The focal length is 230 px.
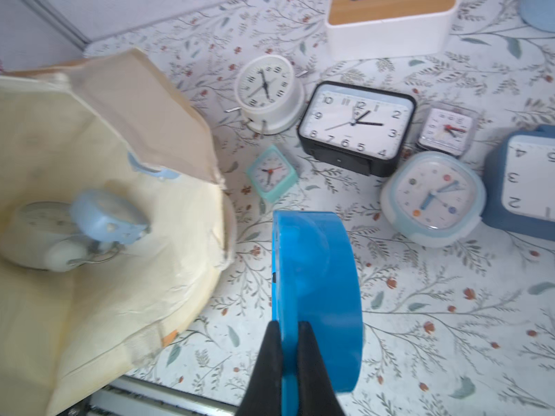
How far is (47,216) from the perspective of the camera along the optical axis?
380 millimetres

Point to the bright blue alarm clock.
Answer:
(316, 281)

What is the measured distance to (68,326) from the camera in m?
0.331

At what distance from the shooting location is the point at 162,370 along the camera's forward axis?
35.4 cm

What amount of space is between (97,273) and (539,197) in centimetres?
60.8

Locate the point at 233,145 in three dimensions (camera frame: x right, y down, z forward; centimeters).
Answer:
(-7.6, -10.5, 41.6)

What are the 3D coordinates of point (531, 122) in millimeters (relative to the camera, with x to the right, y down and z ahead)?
(322, -102, 275)

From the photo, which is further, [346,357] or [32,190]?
[32,190]

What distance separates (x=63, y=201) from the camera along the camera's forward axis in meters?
0.417

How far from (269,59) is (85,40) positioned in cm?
66.3

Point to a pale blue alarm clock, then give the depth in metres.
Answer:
[104, 219], 0.351 metres

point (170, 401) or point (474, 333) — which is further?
point (170, 401)

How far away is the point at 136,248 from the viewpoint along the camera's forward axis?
420mm

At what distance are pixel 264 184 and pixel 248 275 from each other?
0.126m

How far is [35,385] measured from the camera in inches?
10.96

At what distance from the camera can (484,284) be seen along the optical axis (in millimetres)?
253

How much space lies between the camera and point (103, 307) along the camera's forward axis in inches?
13.39

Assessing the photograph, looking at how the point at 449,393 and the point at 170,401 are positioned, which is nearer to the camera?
the point at 449,393

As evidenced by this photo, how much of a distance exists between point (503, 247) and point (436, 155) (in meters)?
0.124
